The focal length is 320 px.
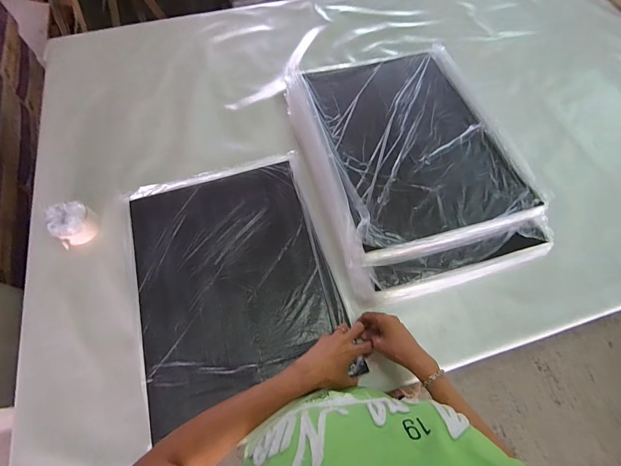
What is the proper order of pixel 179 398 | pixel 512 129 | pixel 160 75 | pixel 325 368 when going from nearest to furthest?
1. pixel 325 368
2. pixel 179 398
3. pixel 512 129
4. pixel 160 75

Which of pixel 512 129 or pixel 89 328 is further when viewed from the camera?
pixel 512 129

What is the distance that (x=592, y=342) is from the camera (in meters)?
1.539

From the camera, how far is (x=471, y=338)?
2.053 feet

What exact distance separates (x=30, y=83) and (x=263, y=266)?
60.82 inches

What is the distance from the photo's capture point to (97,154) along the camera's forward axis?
0.786m

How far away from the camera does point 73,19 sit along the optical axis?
6.575 feet

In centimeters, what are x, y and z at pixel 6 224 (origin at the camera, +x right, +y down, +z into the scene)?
(-87.3, -2.5, 90.8)

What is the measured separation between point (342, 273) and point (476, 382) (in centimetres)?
121.5

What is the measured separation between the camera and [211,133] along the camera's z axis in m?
0.812

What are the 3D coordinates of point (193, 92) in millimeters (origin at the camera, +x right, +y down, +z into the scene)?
(-337, -404, 907)

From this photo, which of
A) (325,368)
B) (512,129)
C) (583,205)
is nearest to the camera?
(325,368)

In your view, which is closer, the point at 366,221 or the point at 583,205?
the point at 366,221

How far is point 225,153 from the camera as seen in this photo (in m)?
0.808

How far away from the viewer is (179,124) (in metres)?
0.838

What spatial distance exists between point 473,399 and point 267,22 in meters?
1.749

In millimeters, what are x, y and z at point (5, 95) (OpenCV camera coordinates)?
(-1097, -496, 1135)

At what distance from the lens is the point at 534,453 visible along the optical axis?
4.494 ft

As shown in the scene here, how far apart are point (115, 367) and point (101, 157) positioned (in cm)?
50.7

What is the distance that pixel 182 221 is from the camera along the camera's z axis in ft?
2.346

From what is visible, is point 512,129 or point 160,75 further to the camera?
point 160,75

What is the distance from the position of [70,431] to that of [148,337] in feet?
0.609

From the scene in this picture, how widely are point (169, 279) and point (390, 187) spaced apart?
0.500 meters
